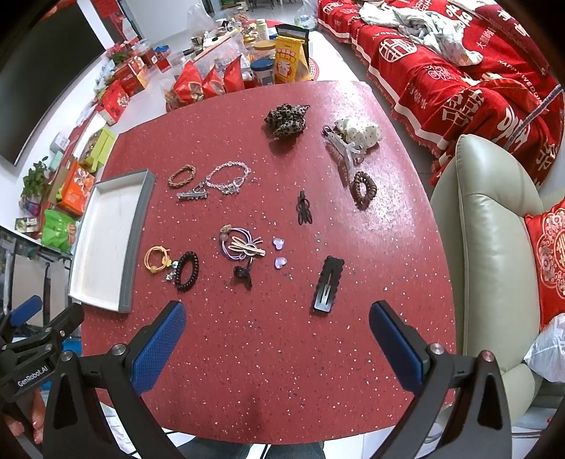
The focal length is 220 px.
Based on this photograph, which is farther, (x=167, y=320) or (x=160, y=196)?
(x=160, y=196)

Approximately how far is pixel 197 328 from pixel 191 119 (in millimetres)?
479

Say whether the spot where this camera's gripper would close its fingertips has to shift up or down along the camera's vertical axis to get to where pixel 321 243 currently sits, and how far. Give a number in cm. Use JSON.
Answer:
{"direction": "up", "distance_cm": 3.3}

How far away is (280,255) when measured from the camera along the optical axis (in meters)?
0.324

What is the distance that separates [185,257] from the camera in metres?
0.333

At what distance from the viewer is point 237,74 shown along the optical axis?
0.593 meters

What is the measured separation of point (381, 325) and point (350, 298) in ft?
0.695

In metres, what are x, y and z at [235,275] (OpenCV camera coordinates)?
(-0.063, 0.051, 0.320)

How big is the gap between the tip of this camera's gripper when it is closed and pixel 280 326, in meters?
0.183

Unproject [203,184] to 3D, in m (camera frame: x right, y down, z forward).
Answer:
(-0.136, -0.105, 0.380)

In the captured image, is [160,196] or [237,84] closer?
[160,196]

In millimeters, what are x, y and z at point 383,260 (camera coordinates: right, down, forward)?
(162, 30, 301)

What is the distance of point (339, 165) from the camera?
14.26 inches

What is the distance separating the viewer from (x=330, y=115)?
1.333 feet

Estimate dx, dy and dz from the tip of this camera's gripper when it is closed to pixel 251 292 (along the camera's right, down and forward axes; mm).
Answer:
(-38, 40, 182)

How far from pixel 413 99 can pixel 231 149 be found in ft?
3.441

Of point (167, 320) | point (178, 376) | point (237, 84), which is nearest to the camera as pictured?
point (167, 320)

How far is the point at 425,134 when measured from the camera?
781 mm

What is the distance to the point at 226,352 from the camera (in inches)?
11.29

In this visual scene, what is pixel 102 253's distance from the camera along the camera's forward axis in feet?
1.202

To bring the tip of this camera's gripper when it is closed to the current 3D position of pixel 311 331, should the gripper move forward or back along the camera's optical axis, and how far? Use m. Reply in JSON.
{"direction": "forward", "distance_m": 0.155}

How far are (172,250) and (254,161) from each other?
0.219 meters

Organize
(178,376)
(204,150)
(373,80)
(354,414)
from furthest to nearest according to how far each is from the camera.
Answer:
(373,80) → (204,150) → (178,376) → (354,414)

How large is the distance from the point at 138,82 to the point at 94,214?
7.536 feet

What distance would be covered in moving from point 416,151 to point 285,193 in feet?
3.454

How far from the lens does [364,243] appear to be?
31.4 cm
